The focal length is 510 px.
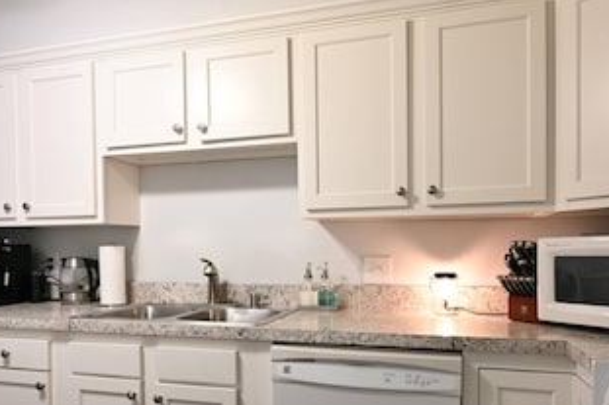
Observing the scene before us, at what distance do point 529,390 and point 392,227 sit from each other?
96cm

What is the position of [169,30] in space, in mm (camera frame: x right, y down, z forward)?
(-597, -734, 2288)

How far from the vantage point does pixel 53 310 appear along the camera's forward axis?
2.24 m

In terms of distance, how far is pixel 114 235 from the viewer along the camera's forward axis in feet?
8.76

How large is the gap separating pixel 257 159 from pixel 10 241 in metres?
1.51

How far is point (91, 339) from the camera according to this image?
6.29 feet

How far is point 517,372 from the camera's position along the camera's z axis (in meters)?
1.52

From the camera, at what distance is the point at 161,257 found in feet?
8.45

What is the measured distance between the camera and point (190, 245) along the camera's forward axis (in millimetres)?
2543

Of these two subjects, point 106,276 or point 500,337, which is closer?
point 500,337

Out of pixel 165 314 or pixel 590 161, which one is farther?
pixel 165 314

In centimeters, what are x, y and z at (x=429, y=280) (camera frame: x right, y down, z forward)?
(55, 36, 223)

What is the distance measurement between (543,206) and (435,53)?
68 centimetres

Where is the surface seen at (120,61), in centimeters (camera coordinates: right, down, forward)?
(-84, -62, 236)

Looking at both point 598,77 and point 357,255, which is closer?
point 598,77

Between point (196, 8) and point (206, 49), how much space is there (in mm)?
464

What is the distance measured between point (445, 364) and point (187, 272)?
4.72 ft

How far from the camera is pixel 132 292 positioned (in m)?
2.56

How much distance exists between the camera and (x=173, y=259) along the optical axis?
2559 millimetres

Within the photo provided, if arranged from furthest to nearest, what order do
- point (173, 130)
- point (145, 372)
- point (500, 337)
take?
point (173, 130) > point (145, 372) > point (500, 337)

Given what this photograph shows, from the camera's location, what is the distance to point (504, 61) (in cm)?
191

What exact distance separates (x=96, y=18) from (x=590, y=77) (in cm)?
230

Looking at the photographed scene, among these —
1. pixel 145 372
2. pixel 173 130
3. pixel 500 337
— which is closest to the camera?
pixel 500 337
